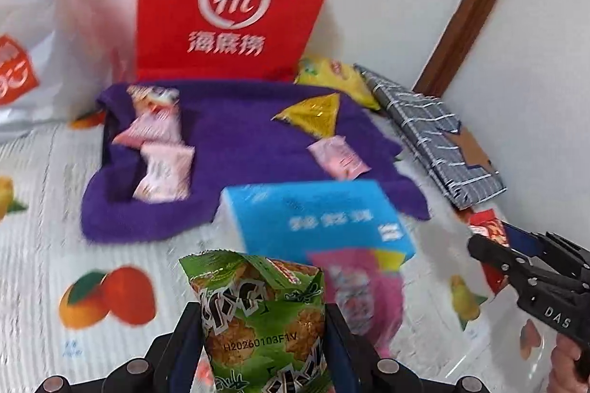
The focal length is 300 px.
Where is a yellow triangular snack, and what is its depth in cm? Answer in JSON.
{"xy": [315, 115], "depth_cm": 35.0}
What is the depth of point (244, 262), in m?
0.103
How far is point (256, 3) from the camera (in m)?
0.271
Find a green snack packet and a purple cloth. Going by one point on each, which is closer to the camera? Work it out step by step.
Green snack packet: pixel (262, 308), depth ≈ 9.8 cm
Purple cloth: pixel (228, 126), depth ≈ 34.5 cm
Depths: 9.8 < 34.5
Answer: green snack packet
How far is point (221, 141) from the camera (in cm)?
32.7
